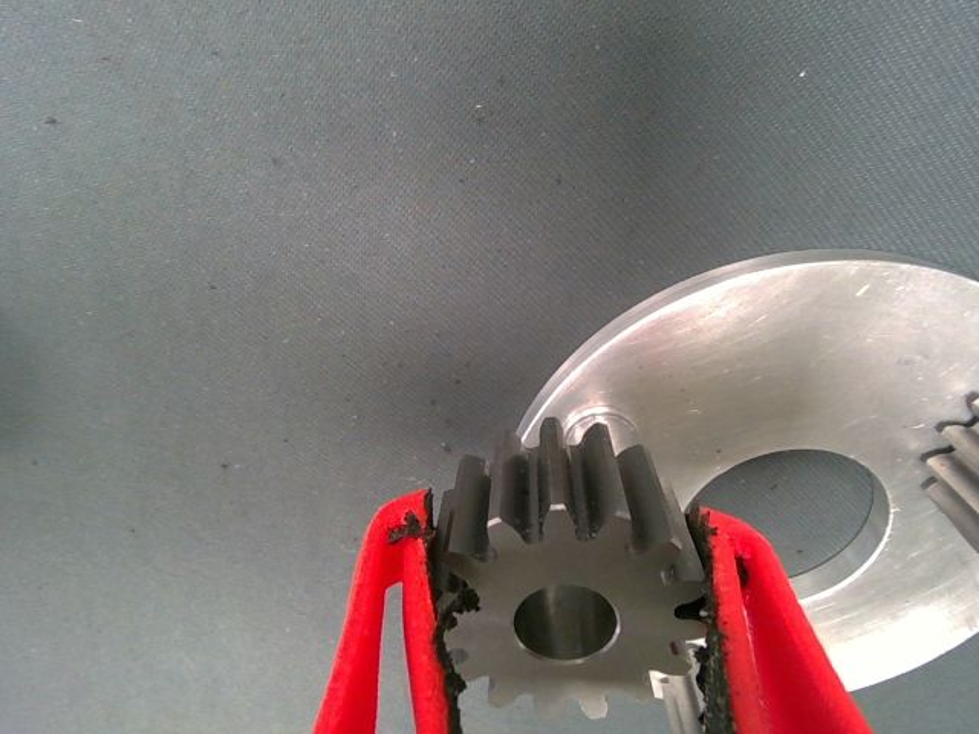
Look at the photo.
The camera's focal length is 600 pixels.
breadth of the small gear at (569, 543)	1.4 inches.
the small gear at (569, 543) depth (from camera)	3.1 inches.
